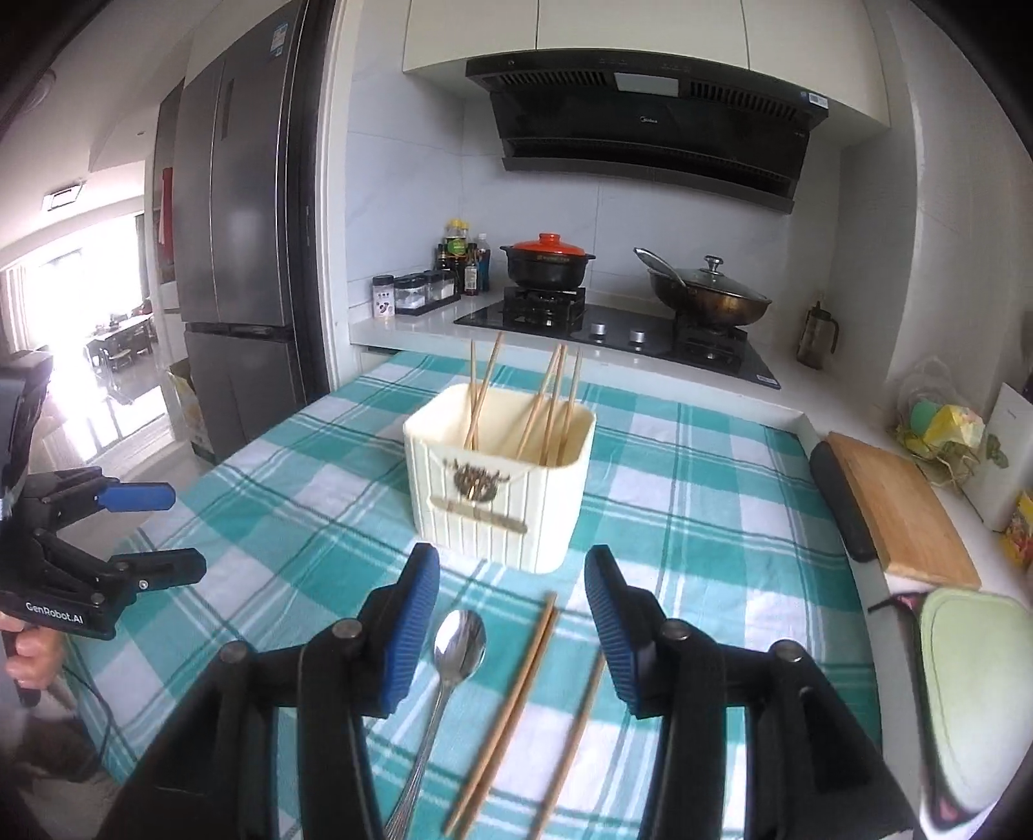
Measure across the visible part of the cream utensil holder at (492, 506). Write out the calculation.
Real size ≈ 17.8 cm
Opposite edges: (472, 555), (508, 390)
Size in the image = √((508 − 472)² + (555 − 390)²) = 169 px
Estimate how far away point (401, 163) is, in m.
0.86
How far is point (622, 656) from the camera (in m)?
0.08
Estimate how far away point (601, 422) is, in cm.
63.4
